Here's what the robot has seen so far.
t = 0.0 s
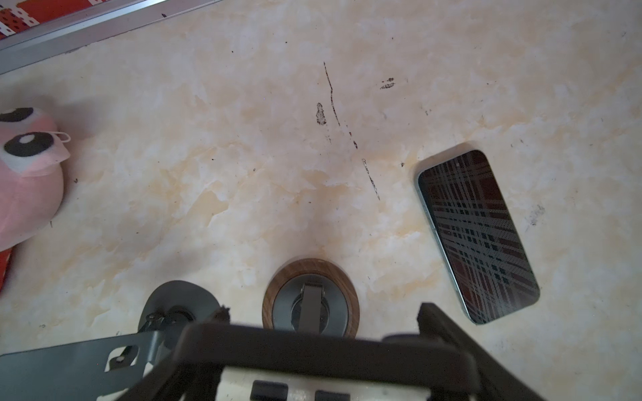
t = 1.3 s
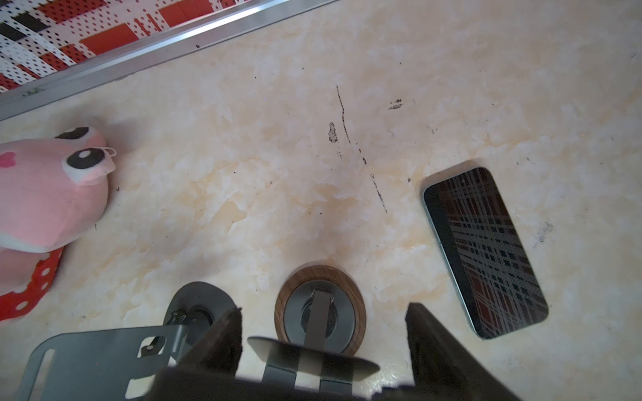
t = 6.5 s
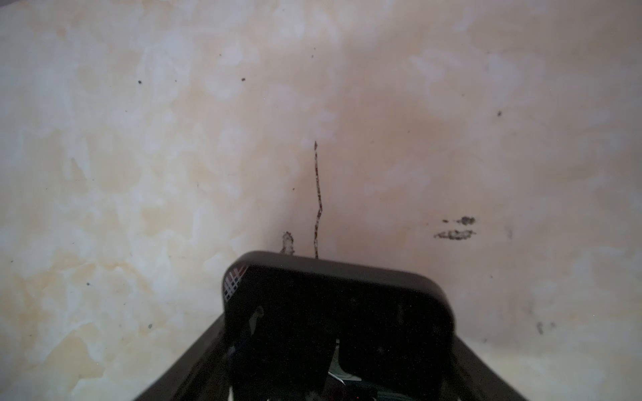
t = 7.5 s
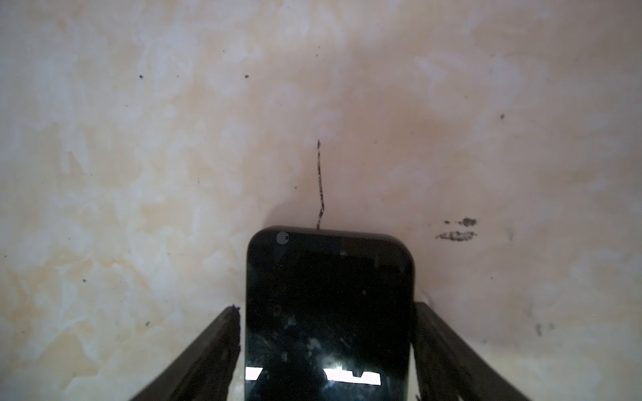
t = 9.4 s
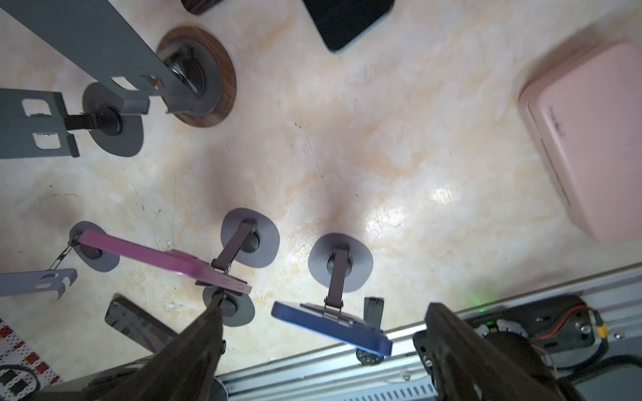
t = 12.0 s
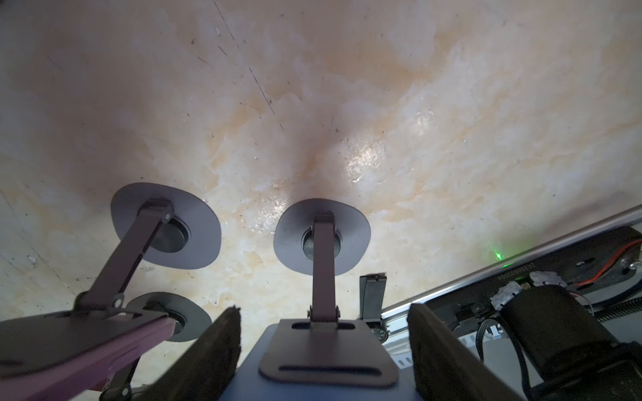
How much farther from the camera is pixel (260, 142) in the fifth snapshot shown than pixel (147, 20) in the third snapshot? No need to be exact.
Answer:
146 millimetres.
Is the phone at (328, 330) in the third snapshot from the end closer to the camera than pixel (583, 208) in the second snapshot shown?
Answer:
Yes.
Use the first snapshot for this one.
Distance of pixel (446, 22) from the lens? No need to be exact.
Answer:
235 millimetres.
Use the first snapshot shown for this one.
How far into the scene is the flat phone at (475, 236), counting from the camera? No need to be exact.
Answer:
212 millimetres.
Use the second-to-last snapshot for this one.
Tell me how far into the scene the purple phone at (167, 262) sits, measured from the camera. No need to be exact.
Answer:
122 millimetres.
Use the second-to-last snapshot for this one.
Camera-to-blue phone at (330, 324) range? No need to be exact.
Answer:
118 millimetres.
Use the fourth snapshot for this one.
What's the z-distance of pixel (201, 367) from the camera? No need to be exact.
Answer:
67 millimetres.
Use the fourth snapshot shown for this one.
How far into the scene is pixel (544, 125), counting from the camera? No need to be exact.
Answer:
88 millimetres.
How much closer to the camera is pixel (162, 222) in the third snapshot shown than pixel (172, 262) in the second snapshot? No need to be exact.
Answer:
135 millimetres.
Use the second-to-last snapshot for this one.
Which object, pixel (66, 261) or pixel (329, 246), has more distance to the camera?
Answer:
Pixel (66, 261).
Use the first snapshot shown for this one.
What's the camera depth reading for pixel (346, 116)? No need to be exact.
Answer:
230 millimetres.
